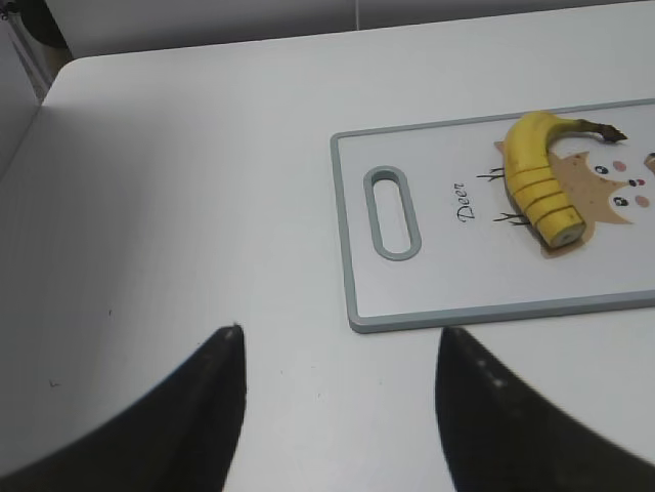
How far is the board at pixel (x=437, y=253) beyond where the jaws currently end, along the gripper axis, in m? 0.281 meters
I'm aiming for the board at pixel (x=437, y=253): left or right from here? right
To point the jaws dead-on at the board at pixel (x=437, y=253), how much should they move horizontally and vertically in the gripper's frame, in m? 0.084 meters to the right, then 0.091 meters down
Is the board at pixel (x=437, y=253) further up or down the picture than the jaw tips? up
